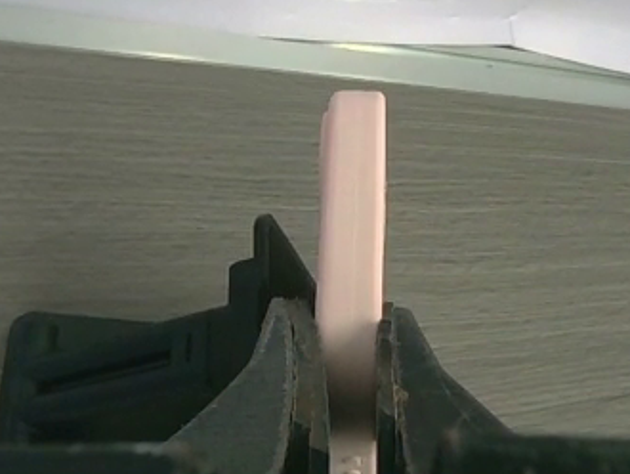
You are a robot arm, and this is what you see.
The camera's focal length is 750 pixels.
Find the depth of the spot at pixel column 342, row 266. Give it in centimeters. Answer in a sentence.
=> Looking through the camera, the spot at pixel column 342, row 266 is about 13.9 centimeters away.
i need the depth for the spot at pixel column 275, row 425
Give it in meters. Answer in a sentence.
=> From the viewpoint of this photo, the spot at pixel column 275, row 425 is 0.087 meters away.
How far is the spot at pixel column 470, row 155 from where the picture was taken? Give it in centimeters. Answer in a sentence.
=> Measured from the camera, the spot at pixel column 470, row 155 is 41.4 centimeters away.
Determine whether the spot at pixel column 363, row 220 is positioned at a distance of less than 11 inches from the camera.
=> yes
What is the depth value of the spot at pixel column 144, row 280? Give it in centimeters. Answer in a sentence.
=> Relative to the camera, the spot at pixel column 144, row 280 sits at a depth of 31.3 centimeters.
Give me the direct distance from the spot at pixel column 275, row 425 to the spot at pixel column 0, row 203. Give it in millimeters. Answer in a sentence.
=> The 3D distance between the spot at pixel column 275, row 425 and the spot at pixel column 0, row 203 comes to 254 millimeters.
